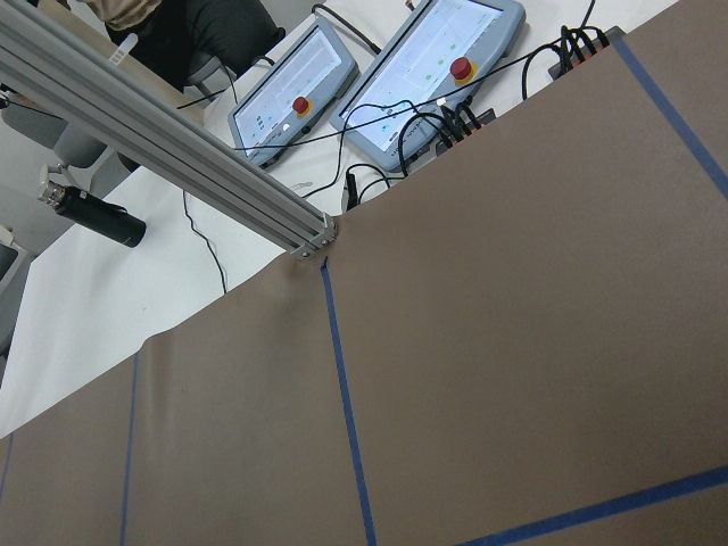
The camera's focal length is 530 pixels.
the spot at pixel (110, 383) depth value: 87.1 cm
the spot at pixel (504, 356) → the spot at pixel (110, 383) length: 68.4 cm
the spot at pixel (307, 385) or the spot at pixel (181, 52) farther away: the spot at pixel (181, 52)
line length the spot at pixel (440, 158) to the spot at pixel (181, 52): 122.5 cm
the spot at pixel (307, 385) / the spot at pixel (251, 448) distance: 10.5 cm
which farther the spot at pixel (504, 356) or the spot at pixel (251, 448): the spot at pixel (251, 448)
